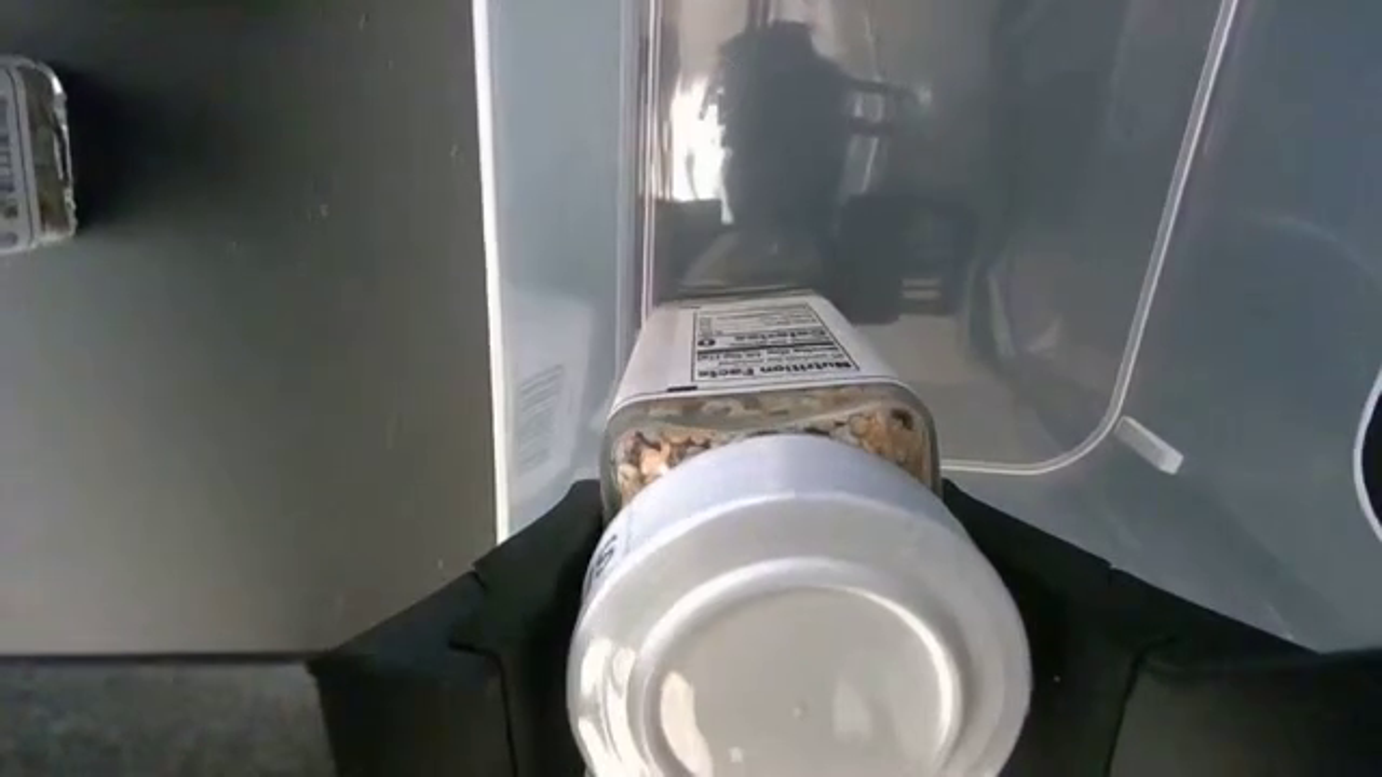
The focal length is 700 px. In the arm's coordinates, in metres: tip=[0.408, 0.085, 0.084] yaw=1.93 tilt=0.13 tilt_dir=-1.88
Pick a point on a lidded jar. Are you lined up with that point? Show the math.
Lidded jar: pixel (797, 564)
Spot straight below the gripper: (762, 517)
Error right in the image: about 0.004 m
Error up in the image: about 0.017 m, after correcting for the viewing angle (in raw pixels, the point is below the landing spot)
Image right, in the arm's axes = (cos(yaw), sin(yaw)) = (cos(1.93), sin(1.93)) = (-0.352, 0.936)
Image up, in the arm's axes = (-sin(yaw), cos(yaw)) = (-0.936, -0.352)
Move = error right * image right + error up * image up = 0.004 * (-0.352, 0.936) + 0.017 * (-0.936, -0.352) = (-0.017, -0.002) m
New position = tip + move = (0.408, 0.085) + (-0.017, -0.002) = (0.391, 0.083) m
Distance to move = sqrt((-0.017)^2 + (-0.002)^2) = 0.017 m
Lined up (within 0.02 m)? 0.017 < 0.02, so yes
